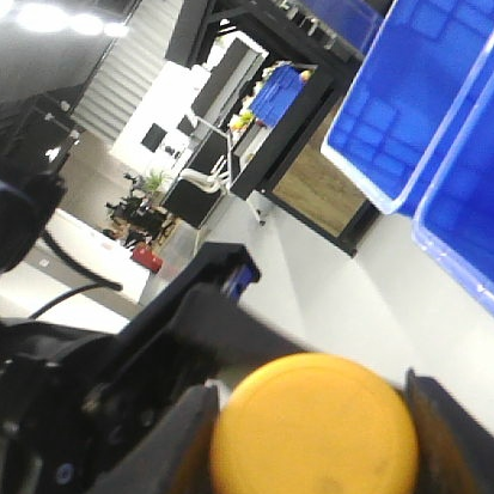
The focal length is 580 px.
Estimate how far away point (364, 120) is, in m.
0.909
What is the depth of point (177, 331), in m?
0.181
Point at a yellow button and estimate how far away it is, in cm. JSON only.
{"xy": [313, 441], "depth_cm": 9.9}
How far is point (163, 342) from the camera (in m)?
0.191
